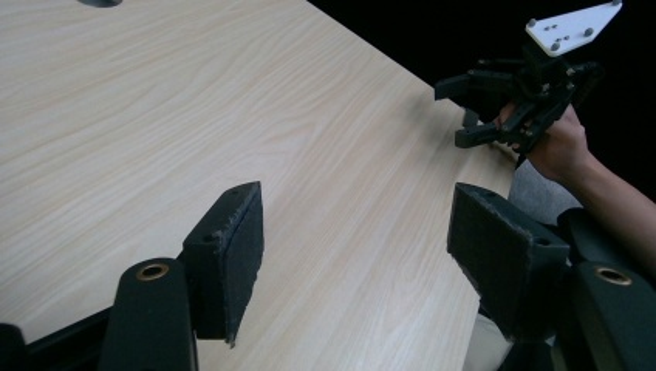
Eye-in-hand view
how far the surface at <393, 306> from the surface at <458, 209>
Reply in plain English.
It's about 8.2 inches.
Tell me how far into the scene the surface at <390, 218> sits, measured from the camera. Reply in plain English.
Close to 13.1 inches.
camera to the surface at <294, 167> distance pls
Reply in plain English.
Close to 12.9 inches.
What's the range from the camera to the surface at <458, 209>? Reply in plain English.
Roughly 3.7 inches from the viewpoint.
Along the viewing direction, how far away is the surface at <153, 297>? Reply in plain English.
2.3 inches or so.
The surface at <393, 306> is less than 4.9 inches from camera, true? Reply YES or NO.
NO
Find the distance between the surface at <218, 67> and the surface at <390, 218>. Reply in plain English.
~9.8 inches
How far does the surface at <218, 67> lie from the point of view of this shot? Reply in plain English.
Close to 14.7 inches.
